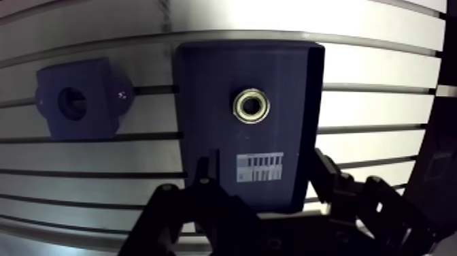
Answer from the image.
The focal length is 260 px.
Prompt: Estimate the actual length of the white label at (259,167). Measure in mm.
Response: 51

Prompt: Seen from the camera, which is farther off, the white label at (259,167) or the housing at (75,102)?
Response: white label

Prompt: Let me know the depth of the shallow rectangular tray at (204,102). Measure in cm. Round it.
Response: 25

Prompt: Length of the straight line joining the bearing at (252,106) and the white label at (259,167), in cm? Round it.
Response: 7

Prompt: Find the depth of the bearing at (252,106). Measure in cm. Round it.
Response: 25

